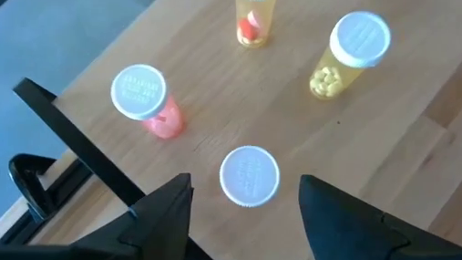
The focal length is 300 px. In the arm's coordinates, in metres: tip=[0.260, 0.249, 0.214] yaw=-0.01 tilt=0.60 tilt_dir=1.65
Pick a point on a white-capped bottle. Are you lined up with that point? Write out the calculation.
White-capped bottle: at (250, 176)
Going straight down, the gripper lands at: (250, 192)
Offset right in the image ≈ 0.000 m
Offset up in the image ≈ 0.007 m
Image right, in the arm's axes = (cos(yaw), sin(yaw)) = (cos(-0.01), sin(-0.01)) = (1.000, -0.010)
Image up, in the arm's axes = (-sin(yaw), cos(yaw)) = (0.010, 1.000)
Move = offset right × image right + offset up × image up = 0.000 × (1.000, -0.010) + 0.007 × (0.010, 1.000) = (0.000, 0.007) m
Target = tip + move = (0.260, 0.249) + (0.000, 0.007) = (0.260, 0.256) m
Length of the move = √(0.000² + 0.007²) = 0.007 m
Lined up (within 0.02 m)? 0.007 < 0.02, so yes
